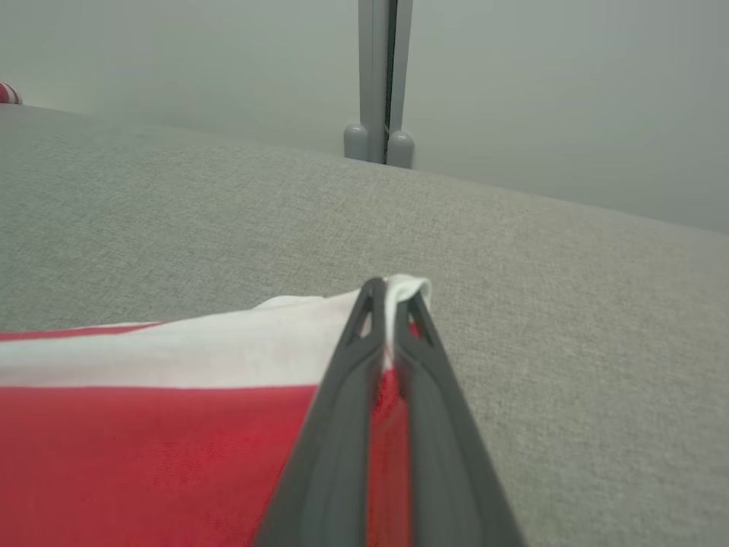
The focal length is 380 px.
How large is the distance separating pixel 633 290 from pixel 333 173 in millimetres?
204

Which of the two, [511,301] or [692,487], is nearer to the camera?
[692,487]

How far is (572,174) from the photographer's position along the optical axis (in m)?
0.49

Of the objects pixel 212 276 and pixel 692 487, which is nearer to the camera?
pixel 692 487

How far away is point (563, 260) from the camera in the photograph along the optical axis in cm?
21.1

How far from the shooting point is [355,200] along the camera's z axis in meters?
0.25

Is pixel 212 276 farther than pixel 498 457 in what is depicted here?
Yes

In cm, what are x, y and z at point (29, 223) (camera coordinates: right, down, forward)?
(-19.3, -2.9, 22.2)

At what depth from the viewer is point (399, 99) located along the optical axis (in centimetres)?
50.8

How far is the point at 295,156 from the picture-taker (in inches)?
11.08

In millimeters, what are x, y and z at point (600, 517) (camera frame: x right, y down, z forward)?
(83, 87, 123)

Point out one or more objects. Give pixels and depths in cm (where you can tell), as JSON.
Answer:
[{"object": "garment", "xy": [100, 448]}, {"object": "grey post", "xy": [380, 84], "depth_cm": 50.9}]

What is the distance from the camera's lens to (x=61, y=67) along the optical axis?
2.114 ft

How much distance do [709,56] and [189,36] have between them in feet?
2.12

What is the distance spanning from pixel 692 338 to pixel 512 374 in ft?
0.34

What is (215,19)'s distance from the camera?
50.3cm

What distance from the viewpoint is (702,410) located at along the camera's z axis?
0.488ft

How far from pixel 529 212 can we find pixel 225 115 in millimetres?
541
